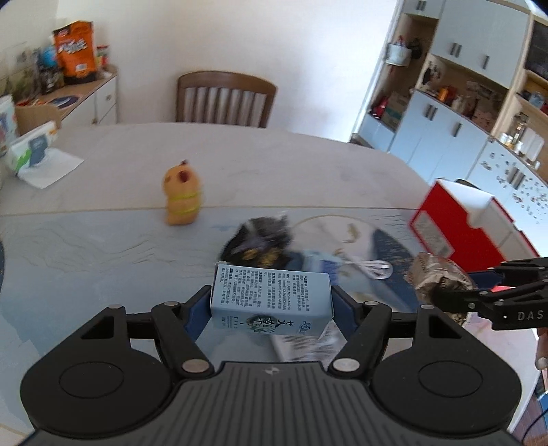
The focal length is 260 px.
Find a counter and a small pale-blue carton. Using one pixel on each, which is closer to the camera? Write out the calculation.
Counter: at (119, 240), depth: about 26.9 cm
Small pale-blue carton: at (272, 295), depth: about 12.9 cm
Comparison: 12.9 < 26.9
Closer to the camera: small pale-blue carton
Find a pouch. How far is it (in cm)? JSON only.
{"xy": [440, 278], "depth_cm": 18.3}
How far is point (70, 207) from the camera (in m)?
0.280
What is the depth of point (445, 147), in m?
1.861
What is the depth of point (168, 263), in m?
0.265
